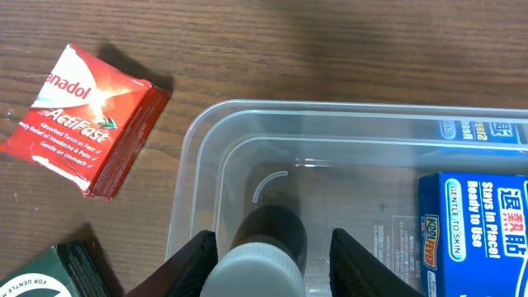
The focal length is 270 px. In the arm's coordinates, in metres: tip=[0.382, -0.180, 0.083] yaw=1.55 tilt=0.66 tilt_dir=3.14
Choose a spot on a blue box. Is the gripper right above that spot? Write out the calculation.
Blue box: pixel (473, 203)
Spot straight below the gripper: (262, 243)
Offset right in the image: about 0.120 m
Offset up in the image: about 0.015 m
Image right, in the arm's axes = (cos(yaw), sin(yaw)) = (cos(1.55), sin(1.55)) = (0.021, 1.000)
Image up, in the arm's axes = (-sin(yaw), cos(yaw)) = (-1.000, 0.021)
Move = offset right * image right + offset up * image up = 0.120 * (0.021, 1.000) + 0.015 * (-1.000, 0.021) = (-0.012, 0.120) m
New position = tip + move = (0.382, -0.180) + (-0.012, 0.120) = (0.370, -0.060) m
Length of the move = sqrt((-0.012)^2 + 0.120^2) = 0.121 m
Lined up (within 0.02 m)? 0.121 >= 0.02, so no
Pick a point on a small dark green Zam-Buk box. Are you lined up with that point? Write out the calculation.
Small dark green Zam-Buk box: pixel (59, 275)
Spot straight below the gripper: (262, 243)
Offset right in the image: about -0.123 m
Offset up in the image: about -0.031 m
Image right, in the arm's axes = (cos(yaw), sin(yaw)) = (cos(1.55), sin(1.55)) = (0.021, 1.000)
Image up, in the arm's axes = (-sin(yaw), cos(yaw)) = (-1.000, 0.021)
Move = offset right * image right + offset up * image up = -0.123 * (0.021, 1.000) + (-0.031) * (-1.000, 0.021) = (0.028, -0.124) m
New position = tip + move = (0.382, -0.180) + (0.028, -0.124) = (0.410, -0.304) m
Length of the move = sqrt(0.028^2 + (-0.124)^2) = 0.127 m
Lined up (within 0.02 m)? 0.127 >= 0.02, so no
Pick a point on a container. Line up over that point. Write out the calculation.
Container: pixel (341, 156)
Spot straight below the gripper: (262, 243)
Offset right in the image: about 0.052 m
Offset up in the image: about 0.046 m
Image right, in the arm's axes = (cos(yaw), sin(yaw)) = (cos(1.55), sin(1.55)) = (0.021, 1.000)
Image up, in the arm's axes = (-sin(yaw), cos(yaw)) = (-1.000, 0.021)
Move = offset right * image right + offset up * image up = 0.052 * (0.021, 1.000) + 0.046 * (-1.000, 0.021) = (-0.045, 0.053) m
New position = tip + move = (0.382, -0.180) + (-0.045, 0.053) = (0.337, -0.127) m
Length of the move = sqrt((-0.045)^2 + 0.053^2) = 0.070 m
Lined up before moving (within 0.02 m)? 0.070 >= 0.02, so no
